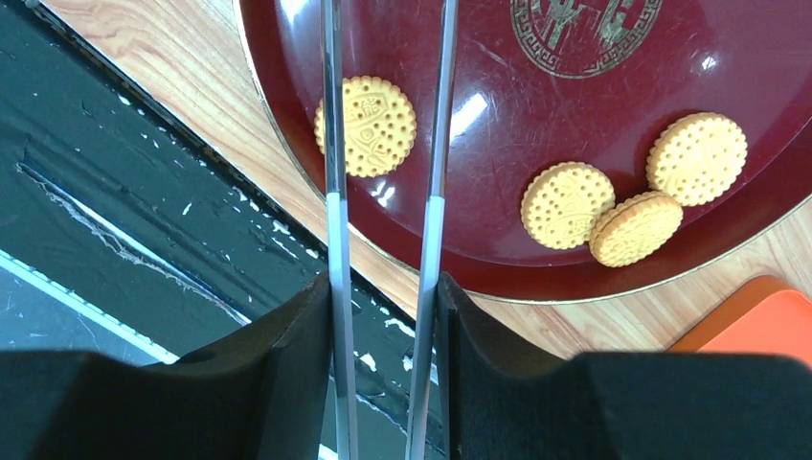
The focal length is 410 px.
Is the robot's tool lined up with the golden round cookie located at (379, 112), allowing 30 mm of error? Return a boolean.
True
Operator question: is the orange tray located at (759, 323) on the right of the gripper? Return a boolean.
True
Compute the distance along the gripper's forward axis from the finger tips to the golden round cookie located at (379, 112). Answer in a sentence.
Counting only the direction the gripper points, the golden round cookie located at (379, 112) is ahead of the jaw tips by 8.4 cm.
